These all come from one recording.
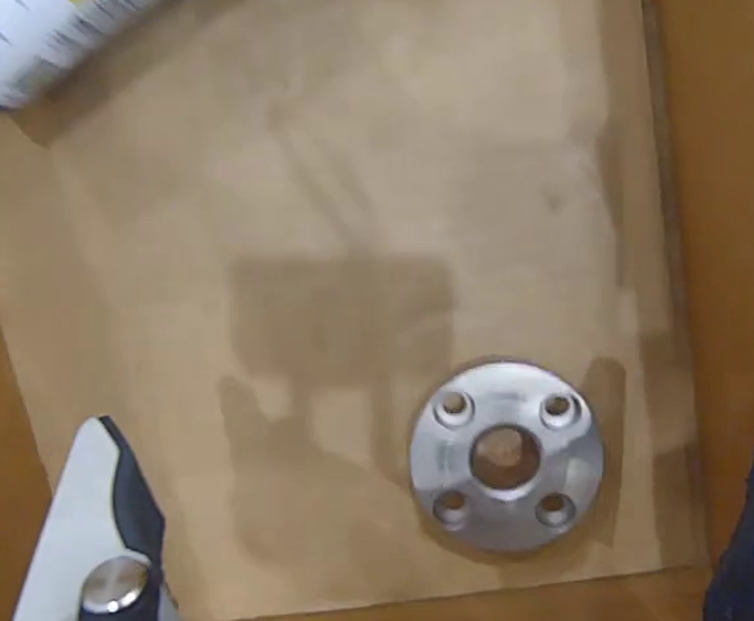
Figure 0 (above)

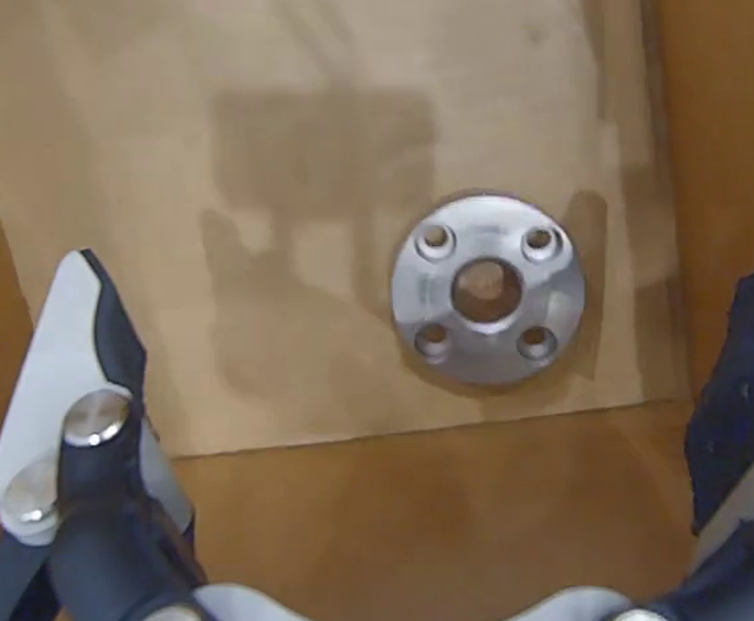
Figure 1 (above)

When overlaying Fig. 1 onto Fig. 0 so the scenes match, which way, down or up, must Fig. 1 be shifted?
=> down
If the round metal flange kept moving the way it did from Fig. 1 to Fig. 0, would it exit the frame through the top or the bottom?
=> the bottom
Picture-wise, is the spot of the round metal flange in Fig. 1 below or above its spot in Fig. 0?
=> above
